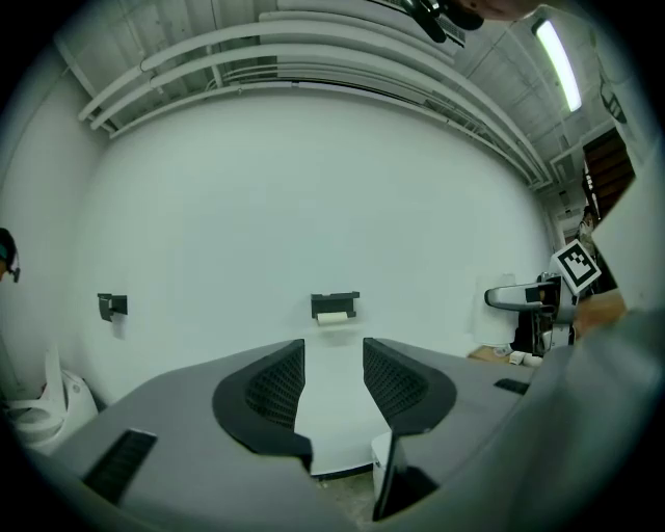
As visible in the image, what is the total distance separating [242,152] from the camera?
674mm

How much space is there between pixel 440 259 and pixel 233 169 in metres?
1.206

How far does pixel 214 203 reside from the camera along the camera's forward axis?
61.1cm

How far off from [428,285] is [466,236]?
1.665ft

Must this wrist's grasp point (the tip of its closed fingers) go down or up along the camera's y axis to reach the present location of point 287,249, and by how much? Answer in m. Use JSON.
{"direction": "up", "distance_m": 0.115}

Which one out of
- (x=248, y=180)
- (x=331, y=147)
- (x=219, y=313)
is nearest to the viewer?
(x=219, y=313)

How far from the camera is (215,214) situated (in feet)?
1.987

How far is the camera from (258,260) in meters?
0.613

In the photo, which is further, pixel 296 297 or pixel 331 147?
pixel 331 147

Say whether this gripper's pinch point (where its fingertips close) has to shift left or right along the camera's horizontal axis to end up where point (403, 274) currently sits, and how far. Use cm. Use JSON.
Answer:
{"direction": "right", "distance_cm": 33.0}

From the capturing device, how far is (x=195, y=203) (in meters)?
0.593

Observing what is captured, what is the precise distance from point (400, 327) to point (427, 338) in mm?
192

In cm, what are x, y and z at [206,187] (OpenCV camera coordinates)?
(-63.9, -38.8, 61.2)

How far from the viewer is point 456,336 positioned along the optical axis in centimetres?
74.1

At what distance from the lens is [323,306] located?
2.039 ft

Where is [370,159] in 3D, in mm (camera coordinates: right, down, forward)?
(215, -614, 802)

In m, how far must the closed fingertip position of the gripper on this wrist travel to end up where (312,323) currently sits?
0.547

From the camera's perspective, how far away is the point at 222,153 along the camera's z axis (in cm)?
65.3

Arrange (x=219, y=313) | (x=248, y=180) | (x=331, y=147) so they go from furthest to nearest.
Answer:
(x=331, y=147)
(x=248, y=180)
(x=219, y=313)

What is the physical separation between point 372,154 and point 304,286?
0.851 metres

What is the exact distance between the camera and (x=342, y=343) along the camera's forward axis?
62.3cm

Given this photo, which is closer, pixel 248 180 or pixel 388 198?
pixel 248 180

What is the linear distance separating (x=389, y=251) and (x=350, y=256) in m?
0.194

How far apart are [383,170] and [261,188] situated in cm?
67.3

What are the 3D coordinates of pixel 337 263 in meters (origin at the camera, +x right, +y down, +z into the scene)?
(0.015, -0.005, 0.668)

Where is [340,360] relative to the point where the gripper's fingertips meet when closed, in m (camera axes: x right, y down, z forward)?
(0.021, 0.357, 0.501)
